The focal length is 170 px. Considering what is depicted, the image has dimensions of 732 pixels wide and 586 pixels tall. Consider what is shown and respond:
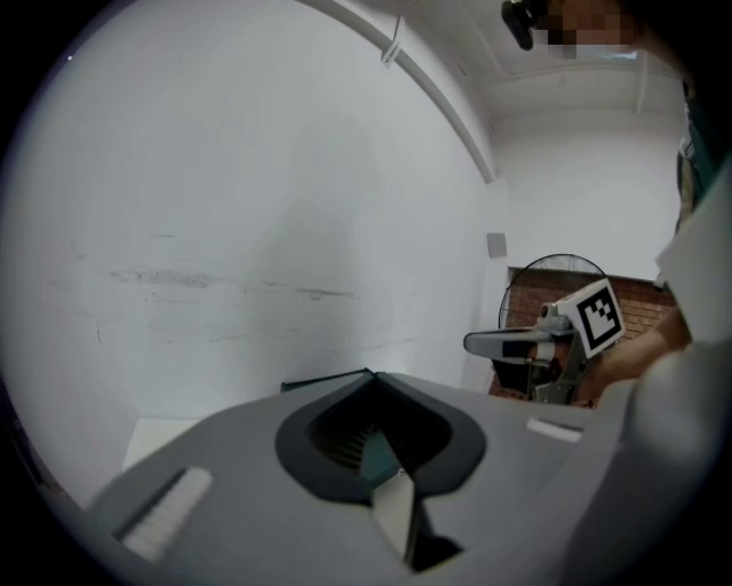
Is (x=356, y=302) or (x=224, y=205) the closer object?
(x=224, y=205)

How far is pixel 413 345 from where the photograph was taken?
2.080 feet

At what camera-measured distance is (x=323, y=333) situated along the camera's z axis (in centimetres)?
39.3

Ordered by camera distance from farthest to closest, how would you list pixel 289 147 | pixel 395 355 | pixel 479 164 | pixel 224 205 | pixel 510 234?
pixel 510 234 → pixel 479 164 → pixel 395 355 → pixel 289 147 → pixel 224 205

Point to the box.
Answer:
(327, 379)

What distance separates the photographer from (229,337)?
267mm

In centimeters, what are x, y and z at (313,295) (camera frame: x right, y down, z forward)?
(-11.6, 0.8, 37.1)

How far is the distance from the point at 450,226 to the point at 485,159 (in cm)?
87.8

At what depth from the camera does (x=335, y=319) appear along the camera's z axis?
0.41 m

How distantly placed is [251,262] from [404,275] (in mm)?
434

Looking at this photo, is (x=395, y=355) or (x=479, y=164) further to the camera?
(x=479, y=164)

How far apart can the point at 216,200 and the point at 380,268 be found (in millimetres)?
410

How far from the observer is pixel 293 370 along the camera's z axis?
0.35 meters

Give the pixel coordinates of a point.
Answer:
(373,373)

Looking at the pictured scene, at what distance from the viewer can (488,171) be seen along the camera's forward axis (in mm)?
1022

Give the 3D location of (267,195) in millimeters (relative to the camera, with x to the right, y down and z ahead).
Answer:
(-192, -188, 281)

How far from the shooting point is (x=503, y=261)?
1.16 metres

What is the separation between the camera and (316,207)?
0.35m

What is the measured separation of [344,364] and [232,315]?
0.968ft
